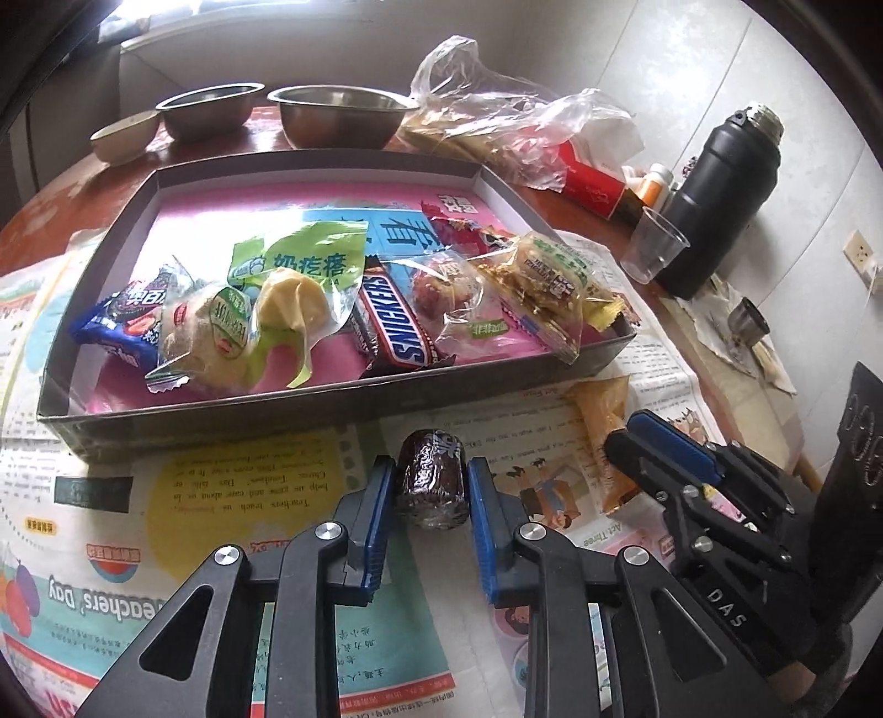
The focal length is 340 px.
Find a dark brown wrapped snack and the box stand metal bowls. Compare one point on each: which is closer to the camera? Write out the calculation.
Dark brown wrapped snack: pixel (433, 478), depth: about 10.7 cm
Box stand metal bowls: pixel (342, 114), depth: about 24.1 cm
Compare the depths: 10.7 < 24.1
Closer: dark brown wrapped snack
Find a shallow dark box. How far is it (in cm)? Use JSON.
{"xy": [331, 411], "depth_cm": 12.1}
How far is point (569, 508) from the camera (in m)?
0.147
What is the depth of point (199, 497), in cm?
10.4
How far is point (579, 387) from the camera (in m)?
0.175
